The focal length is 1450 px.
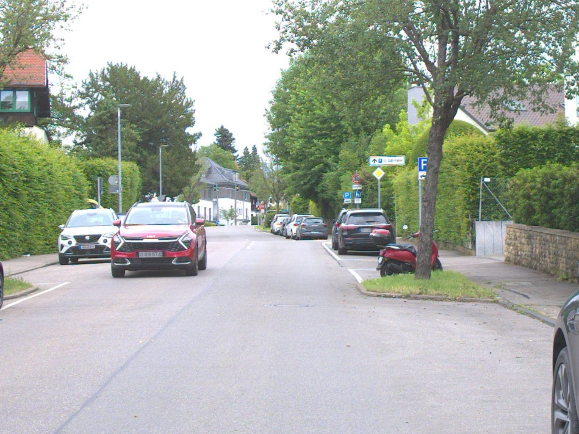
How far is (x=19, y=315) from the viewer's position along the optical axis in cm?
2202

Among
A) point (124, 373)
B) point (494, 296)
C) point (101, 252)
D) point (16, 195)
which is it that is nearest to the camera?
point (124, 373)

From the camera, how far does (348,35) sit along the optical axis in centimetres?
2556

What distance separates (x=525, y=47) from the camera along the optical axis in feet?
81.0

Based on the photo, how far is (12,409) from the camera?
443 inches

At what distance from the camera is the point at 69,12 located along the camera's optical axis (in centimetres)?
2705

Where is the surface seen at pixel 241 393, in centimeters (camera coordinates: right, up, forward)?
(-41, -148, 1225)

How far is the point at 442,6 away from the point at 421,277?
6.27m

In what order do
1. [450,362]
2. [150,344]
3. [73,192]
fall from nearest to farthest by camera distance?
[450,362] → [150,344] → [73,192]

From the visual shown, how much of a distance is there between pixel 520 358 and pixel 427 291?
408 inches

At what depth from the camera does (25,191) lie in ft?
149

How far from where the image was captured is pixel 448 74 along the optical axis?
91.5ft

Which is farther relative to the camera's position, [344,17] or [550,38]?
[344,17]

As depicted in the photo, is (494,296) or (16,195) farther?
(16,195)

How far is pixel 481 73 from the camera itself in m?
26.5

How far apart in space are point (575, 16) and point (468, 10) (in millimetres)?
3654

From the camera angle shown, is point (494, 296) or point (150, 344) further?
point (494, 296)

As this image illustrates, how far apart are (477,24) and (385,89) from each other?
4321 mm

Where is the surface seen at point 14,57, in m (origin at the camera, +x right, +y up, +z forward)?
(-4.99, 2.87, 26.33)

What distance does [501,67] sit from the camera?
25284mm

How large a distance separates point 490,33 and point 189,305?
1101 centimetres

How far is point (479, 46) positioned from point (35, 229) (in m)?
21.2

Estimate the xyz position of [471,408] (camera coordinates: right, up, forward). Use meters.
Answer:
(1.42, -1.49, 11.35)
